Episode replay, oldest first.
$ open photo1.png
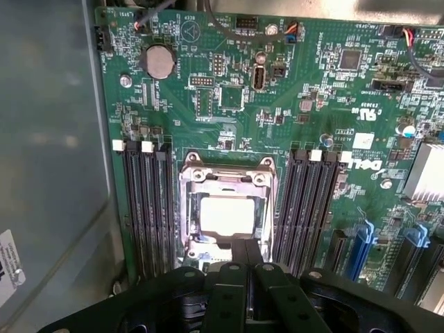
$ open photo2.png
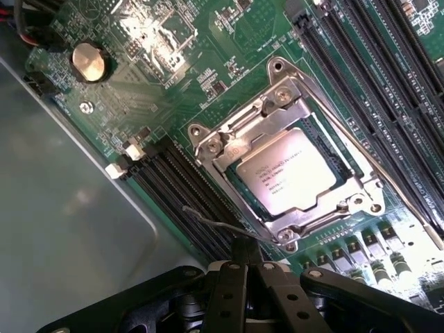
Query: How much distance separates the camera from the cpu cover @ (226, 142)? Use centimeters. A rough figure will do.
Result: In camera coordinates, the cpu cover @ (226, 142) has a depth of 15 cm.
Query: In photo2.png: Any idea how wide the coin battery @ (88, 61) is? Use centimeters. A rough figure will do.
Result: The breadth of the coin battery @ (88, 61) is about 2 cm.
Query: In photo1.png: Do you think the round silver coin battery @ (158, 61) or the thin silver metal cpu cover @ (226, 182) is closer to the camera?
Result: Of the two, the round silver coin battery @ (158, 61) and the thin silver metal cpu cover @ (226, 182), the one nearest the camera is the round silver coin battery.
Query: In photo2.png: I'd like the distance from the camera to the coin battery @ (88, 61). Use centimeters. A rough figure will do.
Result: The coin battery @ (88, 61) has a depth from the camera of 15 cm.
